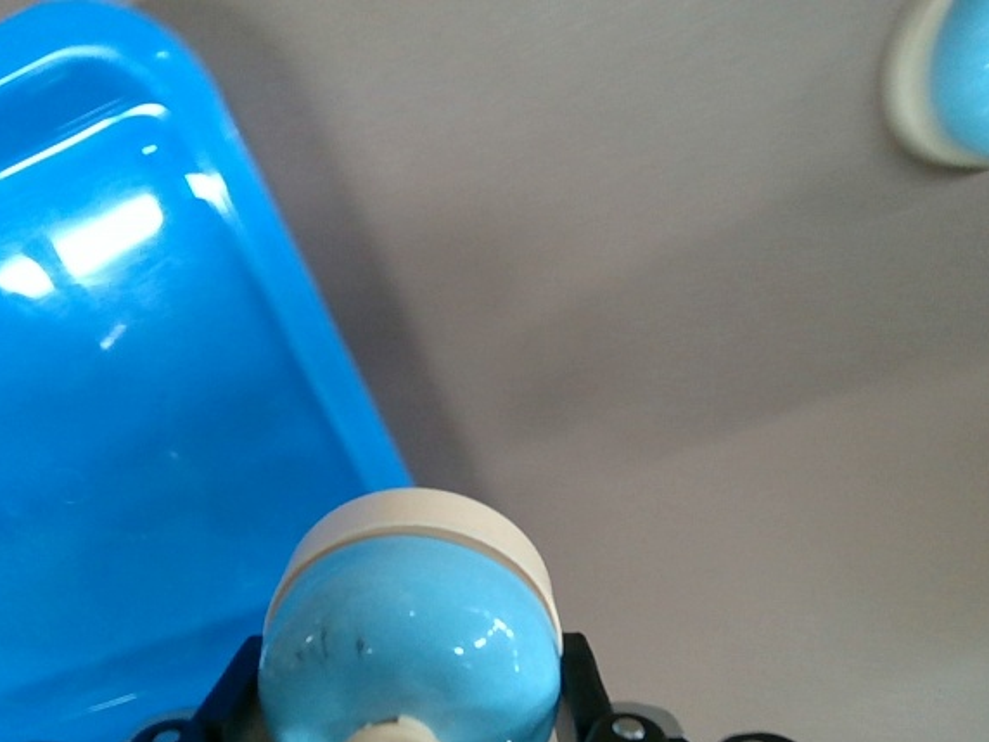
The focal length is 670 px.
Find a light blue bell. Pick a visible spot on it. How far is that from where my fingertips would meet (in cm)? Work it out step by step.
Where the fingertips would meet: pixel (414, 661), depth ~ 16.4 cm
Light blue bell: pixel (412, 677), depth ~ 11.3 cm
Ahead = object depth - fingertip depth = 11.3 - 16.4 = -5.1 cm
Right of the fingertips ~ 0.3 cm
Down from the fingertips ~ -1.6 cm
Distance = sqrt(ahead**2 + right**2 + down**2) = sqrt((-5.1)**2 + 0.3**2 + (-1.6)**2) = 5.4 cm
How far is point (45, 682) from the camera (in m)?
0.308
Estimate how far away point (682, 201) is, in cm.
22.0
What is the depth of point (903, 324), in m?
0.235
